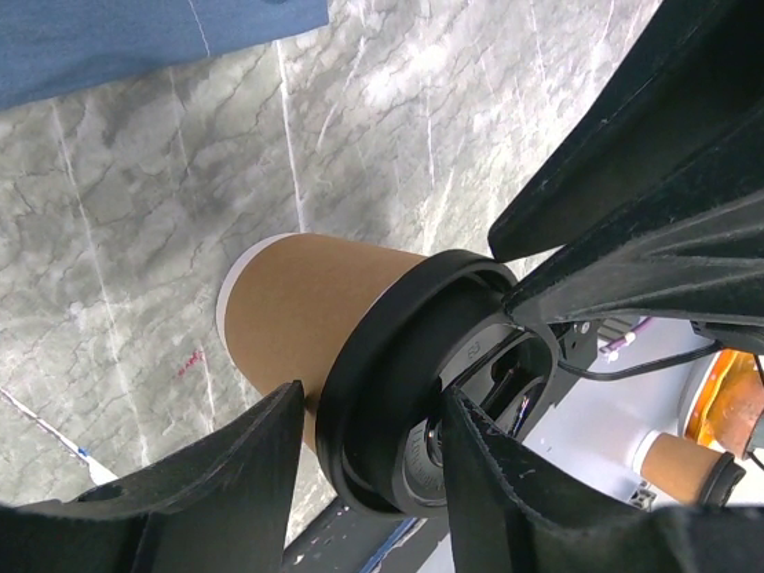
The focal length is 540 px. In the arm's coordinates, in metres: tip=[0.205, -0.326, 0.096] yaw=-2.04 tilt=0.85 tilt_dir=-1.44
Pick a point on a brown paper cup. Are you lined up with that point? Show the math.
Brown paper cup: pixel (296, 295)
Where the gripper would land if it went straight down: (369, 398)
Gap right in the picture ≈ 0.003 m
Gap up in the picture ≈ 0.018 m
Picture right, in the arm's axes = (cos(yaw), sin(yaw)) = (cos(-2.04), sin(-2.04)) = (-0.452, -0.892)
Picture up, in the arm's axes = (-sin(yaw), cos(yaw)) = (0.892, -0.452)
Move = gap right · picture right + gap up · picture up = 0.003 · (-0.452, -0.892) + 0.018 · (0.892, -0.452) = (0.015, -0.011) m
Goal = tip + move = (0.205, -0.326) + (0.015, -0.011) = (0.220, -0.337) m
Distance to move = √(0.015² + (-0.011)²) = 0.019 m
Lined up (within 0.02 m)? 0.019 < 0.02, so yes
